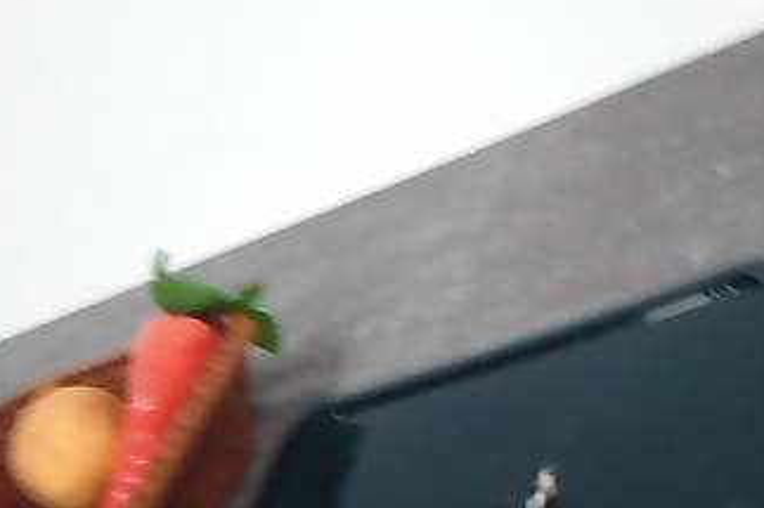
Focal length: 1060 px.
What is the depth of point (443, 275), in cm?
64.3
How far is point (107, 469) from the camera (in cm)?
52.4
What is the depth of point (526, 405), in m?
0.48
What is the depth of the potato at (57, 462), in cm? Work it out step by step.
Actual size ~ 6.2 cm
Edges: (45, 505), (79, 385)
Size in pixels = sqrt((79 - 45)**2 + (505 - 385)**2) = 125 px
Depth = focal length * actual size / size in pixels = 1060 * 6.2 / 125 = 52.6 cm
